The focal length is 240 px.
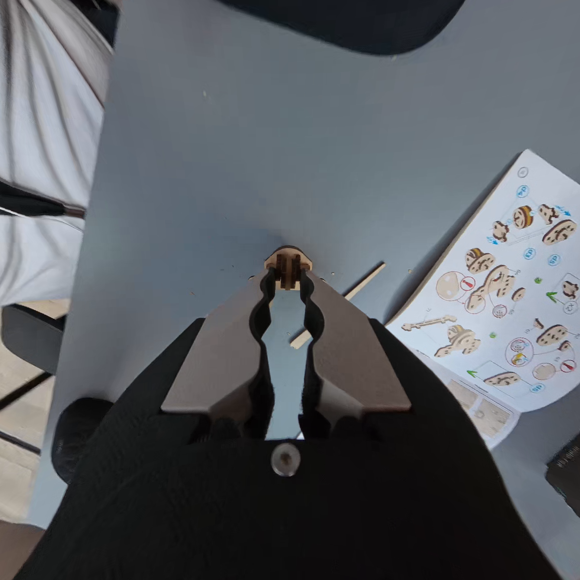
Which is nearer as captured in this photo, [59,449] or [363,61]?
[363,61]

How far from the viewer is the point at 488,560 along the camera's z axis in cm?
3.8

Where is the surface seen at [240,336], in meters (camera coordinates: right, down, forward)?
(-0.017, 0.016, 0.086)

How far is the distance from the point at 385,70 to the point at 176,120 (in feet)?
0.481

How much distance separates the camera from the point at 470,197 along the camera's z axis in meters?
0.172

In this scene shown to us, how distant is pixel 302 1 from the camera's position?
13.8cm

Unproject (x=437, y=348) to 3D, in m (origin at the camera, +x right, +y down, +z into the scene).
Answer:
(0.120, 0.047, 0.198)

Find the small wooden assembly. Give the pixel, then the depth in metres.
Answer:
[287,272], 0.151 metres

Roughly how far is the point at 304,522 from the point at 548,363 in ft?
0.792

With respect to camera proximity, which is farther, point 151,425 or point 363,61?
point 363,61

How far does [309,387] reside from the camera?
0.246ft

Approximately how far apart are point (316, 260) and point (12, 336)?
1.797 feet

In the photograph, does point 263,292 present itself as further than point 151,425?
Yes

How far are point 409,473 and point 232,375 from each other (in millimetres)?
49

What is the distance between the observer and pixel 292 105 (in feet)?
0.548

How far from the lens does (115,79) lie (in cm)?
17.4

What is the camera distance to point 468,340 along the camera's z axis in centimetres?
18.9

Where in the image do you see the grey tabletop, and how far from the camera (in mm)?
[219,157], 182 mm

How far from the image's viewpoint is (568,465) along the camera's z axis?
0.205m
